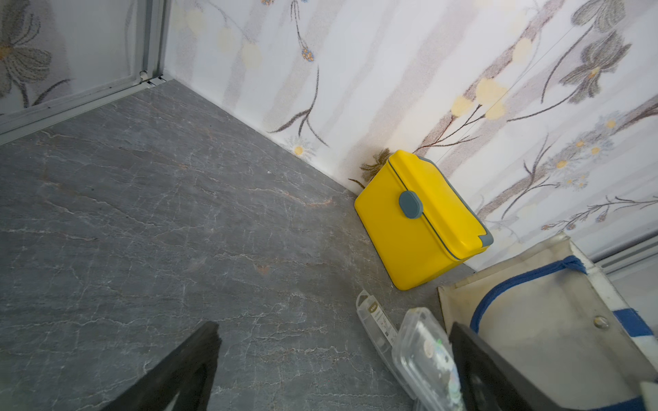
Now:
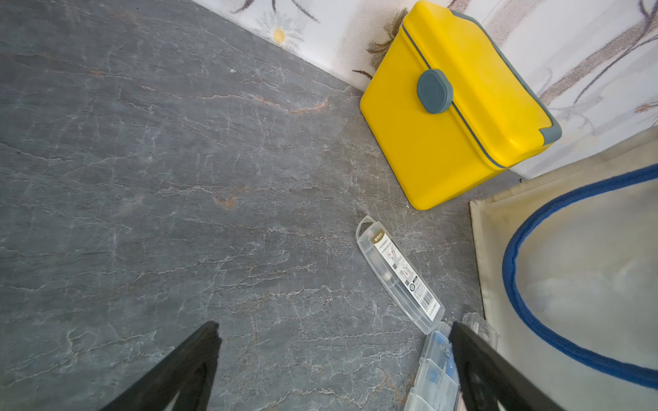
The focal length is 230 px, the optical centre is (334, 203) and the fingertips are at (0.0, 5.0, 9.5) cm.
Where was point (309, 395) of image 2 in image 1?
out of view
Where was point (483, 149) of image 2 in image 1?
[445, 245]
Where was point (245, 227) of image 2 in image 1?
[275, 290]
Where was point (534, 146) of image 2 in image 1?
[476, 247]
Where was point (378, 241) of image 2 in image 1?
[373, 311]
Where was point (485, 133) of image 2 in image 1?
[445, 235]
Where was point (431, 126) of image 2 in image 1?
[409, 227]
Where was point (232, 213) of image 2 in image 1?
[266, 278]
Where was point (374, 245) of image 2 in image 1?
[370, 314]
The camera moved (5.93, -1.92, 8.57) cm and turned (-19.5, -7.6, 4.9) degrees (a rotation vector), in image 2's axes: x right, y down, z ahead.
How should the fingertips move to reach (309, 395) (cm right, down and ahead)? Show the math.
In image 1: out of view, so can't triangulate
Depth ~ 19.6 cm
Right of the camera ~ -2.2 cm
Down from the camera ~ 15.4 cm
From the fingertips = (right, down, depth) - fingertips = (-2.2, 15.4, 19.6) - (0.0, 5.0, 9.5) = (-2.2, 10.4, 10.1) cm
Between the fingers? no
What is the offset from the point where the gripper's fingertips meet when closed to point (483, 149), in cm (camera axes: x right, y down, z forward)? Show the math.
In image 1: (445, 245)
Lens distortion: small
Corrected for the turn = (445, 245) rotated by (19.5, 7.6, -4.9) degrees = (486, 154)
Disparity in y = 154 - 149 = 5 px, too small to triangulate
Depth ~ 23.6 cm
Right of the camera ~ 15.2 cm
Down from the camera ~ -5.2 cm
From the fingertips = (right, down, depth) - fingertips = (15.2, -5.2, 23.6) - (0.0, 5.0, 9.5) = (15.2, -10.2, 14.1) cm
Between the fingers? no
